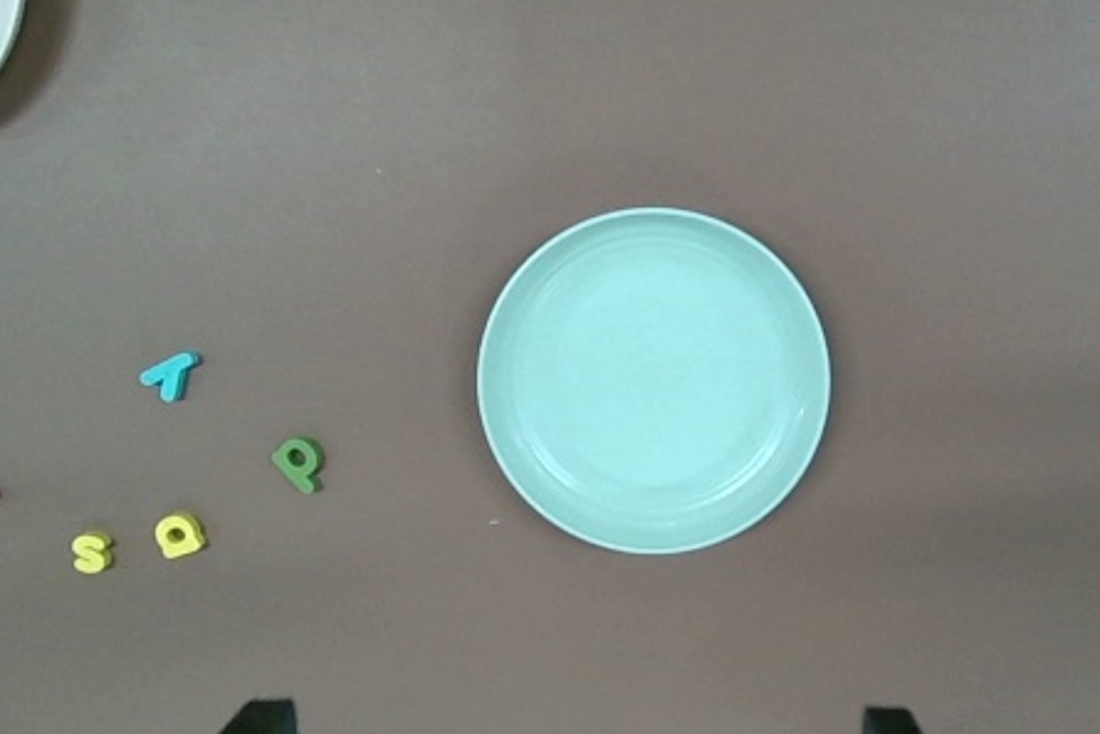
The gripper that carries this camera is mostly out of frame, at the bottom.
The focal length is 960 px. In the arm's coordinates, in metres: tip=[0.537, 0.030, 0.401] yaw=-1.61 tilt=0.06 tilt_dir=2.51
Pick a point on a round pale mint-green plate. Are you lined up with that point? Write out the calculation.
Round pale mint-green plate: at (653, 349)
Spot straight below the gripper: (648, 370)
Offset right in the image ≈ 0.003 m
Offset up in the image ≈ 0.012 m
Image right, in the arm's axes = (cos(yaw), sin(yaw)) = (cos(-1.61), sin(-1.61)) = (-0.039, -0.999)
Image up, in the arm's axes = (-sin(yaw), cos(yaw)) = (0.999, -0.039)
Move = offset right · image right + offset up · image up = 0.003 · (-0.039, -0.999) + 0.012 · (0.999, -0.039) = (0.012, -0.003) m
Target = tip + move = (0.537, 0.030) + (0.012, -0.003) = (0.549, 0.027) m
Length of the move = √(0.012² + (-0.003)²) = 0.012 m
Lined up (within 0.02 m)? 0.012 < 0.02, so yes
